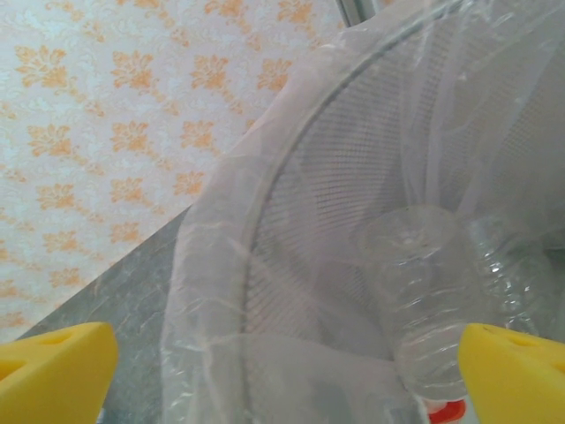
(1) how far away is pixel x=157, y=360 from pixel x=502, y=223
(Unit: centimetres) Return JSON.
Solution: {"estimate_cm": 45.6}
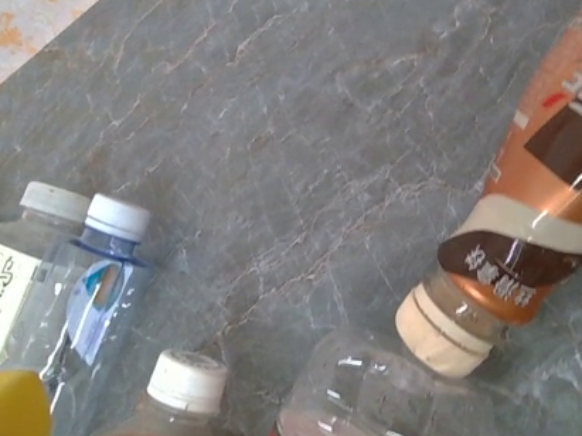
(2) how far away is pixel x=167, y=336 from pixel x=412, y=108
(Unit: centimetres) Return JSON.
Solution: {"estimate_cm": 17.5}
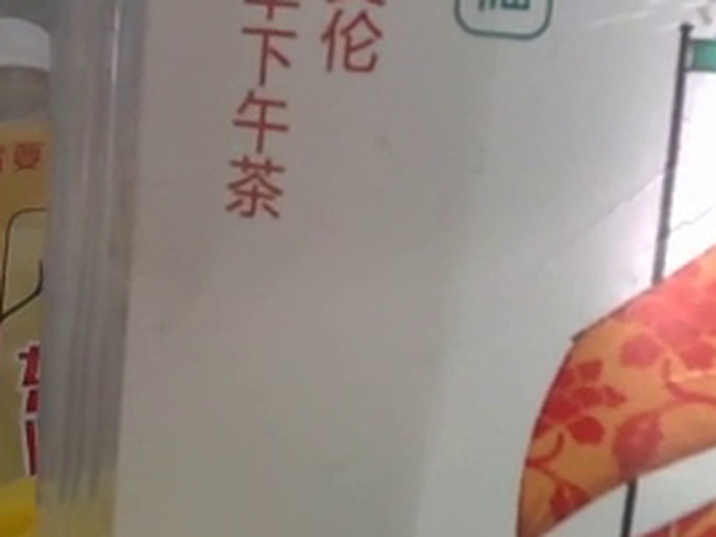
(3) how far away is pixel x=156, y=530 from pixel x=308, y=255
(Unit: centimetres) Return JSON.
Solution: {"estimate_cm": 1.7}
